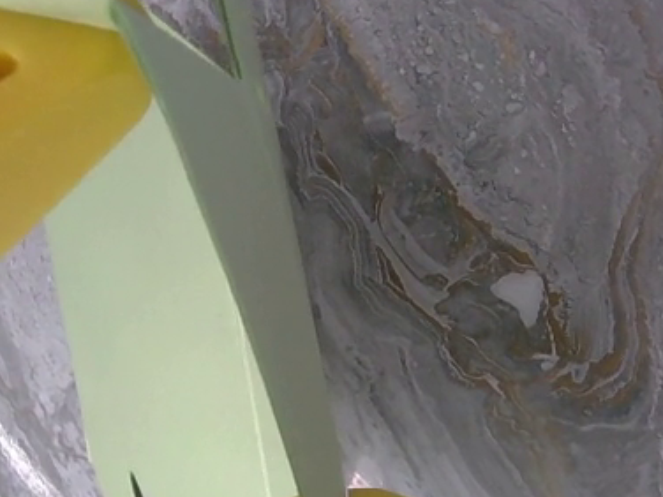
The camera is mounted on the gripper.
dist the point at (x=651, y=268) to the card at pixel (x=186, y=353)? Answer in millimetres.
About 177 millimeters
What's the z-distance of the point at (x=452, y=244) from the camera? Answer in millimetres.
About 275 millimeters
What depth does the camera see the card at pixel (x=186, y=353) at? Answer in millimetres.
About 264 millimeters
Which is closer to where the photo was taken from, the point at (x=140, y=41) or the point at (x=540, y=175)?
The point at (x=140, y=41)
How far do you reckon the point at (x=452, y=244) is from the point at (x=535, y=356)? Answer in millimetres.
About 55 millimeters
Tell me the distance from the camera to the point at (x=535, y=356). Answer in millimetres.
About 267 millimeters
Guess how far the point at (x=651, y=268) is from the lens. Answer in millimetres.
About 251 millimeters
